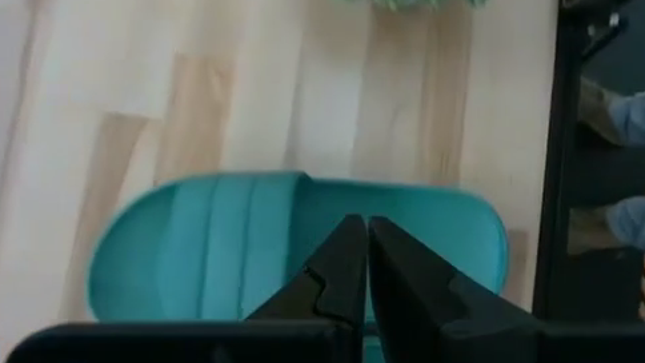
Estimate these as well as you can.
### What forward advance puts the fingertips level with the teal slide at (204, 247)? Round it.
12 cm

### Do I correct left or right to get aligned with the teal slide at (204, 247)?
left

